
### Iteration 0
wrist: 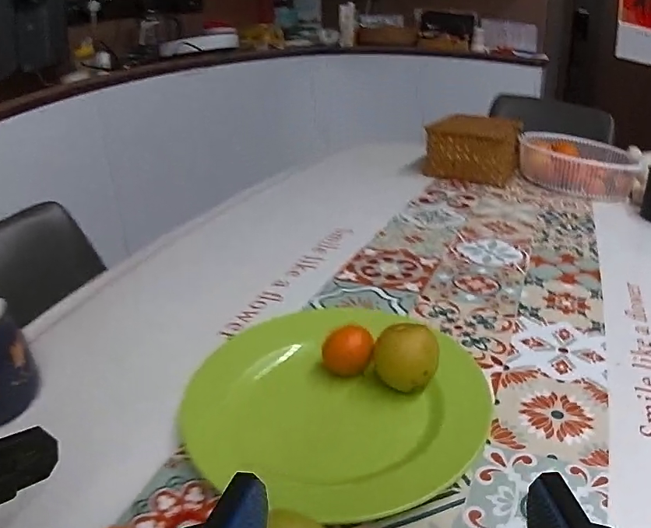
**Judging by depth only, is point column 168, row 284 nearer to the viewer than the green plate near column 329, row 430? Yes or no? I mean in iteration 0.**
no

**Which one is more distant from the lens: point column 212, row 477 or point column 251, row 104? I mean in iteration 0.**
point column 251, row 104


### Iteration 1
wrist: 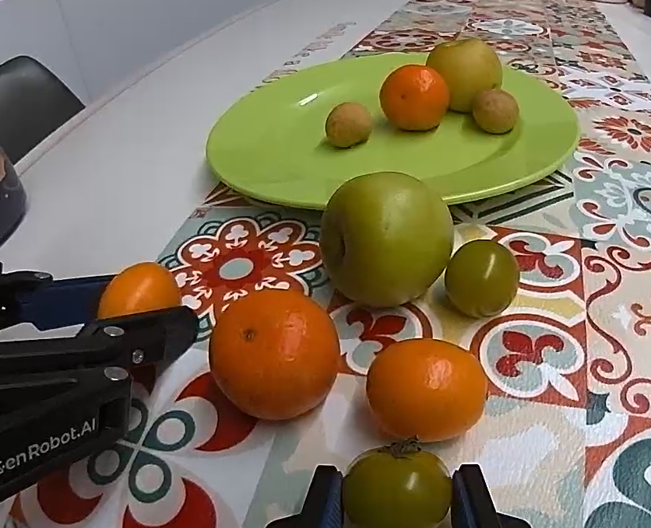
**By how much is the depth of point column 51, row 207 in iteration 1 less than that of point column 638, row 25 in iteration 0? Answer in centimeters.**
135.4cm

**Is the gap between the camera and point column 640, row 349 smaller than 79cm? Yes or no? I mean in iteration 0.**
yes

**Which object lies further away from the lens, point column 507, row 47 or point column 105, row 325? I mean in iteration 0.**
point column 507, row 47

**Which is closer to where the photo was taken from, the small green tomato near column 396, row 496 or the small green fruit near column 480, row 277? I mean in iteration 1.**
the small green tomato

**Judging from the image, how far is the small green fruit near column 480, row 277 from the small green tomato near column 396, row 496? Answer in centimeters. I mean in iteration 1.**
8.4cm

